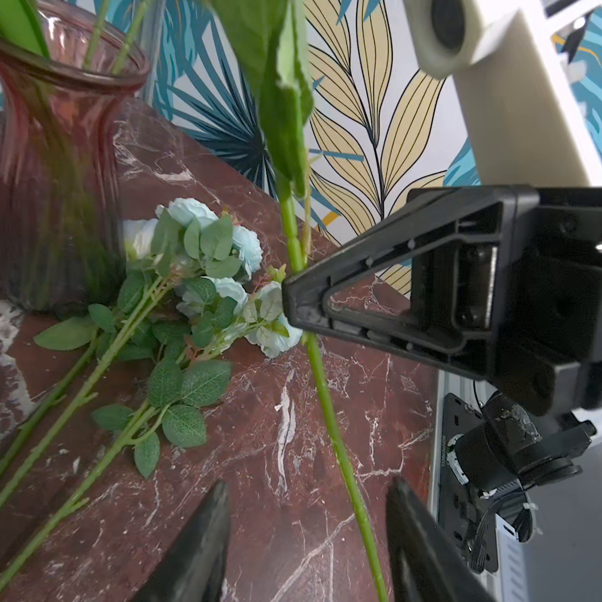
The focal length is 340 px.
The long green stem at (157,291), left of the hand or right of it?
Pretty sure it's left.
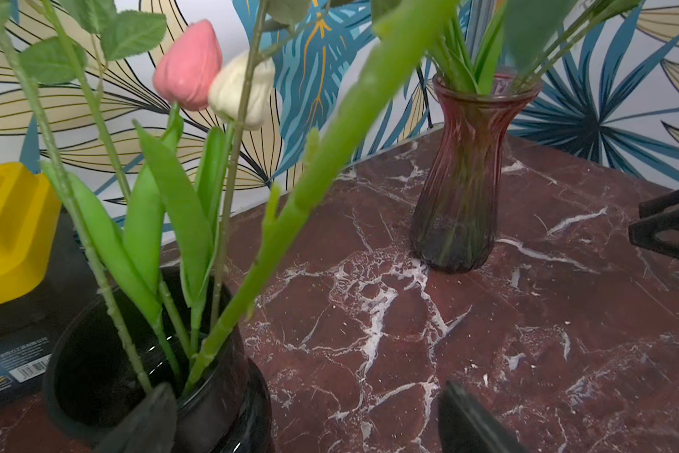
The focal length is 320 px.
The barcode label, left of the hand or right of it?
Pretty sure it's left.
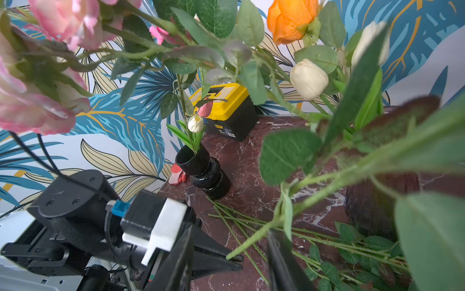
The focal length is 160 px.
The white bloom at (309,78), left of the hand or right of it?
Pretty sure it's right.
